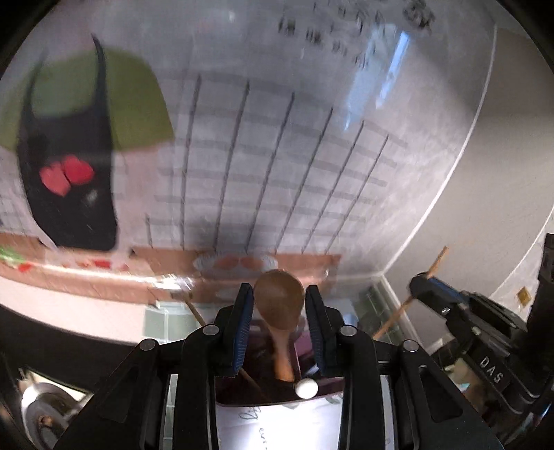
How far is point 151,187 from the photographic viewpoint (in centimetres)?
17.9

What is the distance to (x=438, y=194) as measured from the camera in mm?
294

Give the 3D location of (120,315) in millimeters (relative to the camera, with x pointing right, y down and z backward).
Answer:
(-240, 124, -242)

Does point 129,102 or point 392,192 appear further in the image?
point 392,192

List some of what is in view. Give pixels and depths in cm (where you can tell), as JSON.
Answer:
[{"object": "gas stove burner", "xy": [42, 412]}, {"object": "purple utensil holder", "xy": [277, 395], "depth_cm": 15.7}, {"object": "white-tipped utensil", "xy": [306, 388], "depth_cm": 15.8}, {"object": "wooden spoon", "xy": [279, 305], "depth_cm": 12.4}, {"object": "chopstick", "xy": [398, 312]}, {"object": "white printed mat", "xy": [277, 429]}]

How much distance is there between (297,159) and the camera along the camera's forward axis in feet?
0.661

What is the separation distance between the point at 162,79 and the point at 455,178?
42.1 cm

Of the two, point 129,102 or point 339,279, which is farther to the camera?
point 339,279

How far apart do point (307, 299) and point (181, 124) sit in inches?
6.52

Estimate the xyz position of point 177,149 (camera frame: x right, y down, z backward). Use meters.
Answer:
(-0.089, -0.075, -0.163)

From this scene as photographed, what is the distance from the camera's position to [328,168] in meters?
0.217

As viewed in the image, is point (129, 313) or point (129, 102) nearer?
point (129, 102)

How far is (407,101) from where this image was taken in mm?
174

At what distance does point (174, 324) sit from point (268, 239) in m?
0.191

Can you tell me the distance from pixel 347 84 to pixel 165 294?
0.344 m

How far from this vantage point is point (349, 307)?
39.4 cm

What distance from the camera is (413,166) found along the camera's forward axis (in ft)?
0.792

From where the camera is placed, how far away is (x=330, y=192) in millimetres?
240
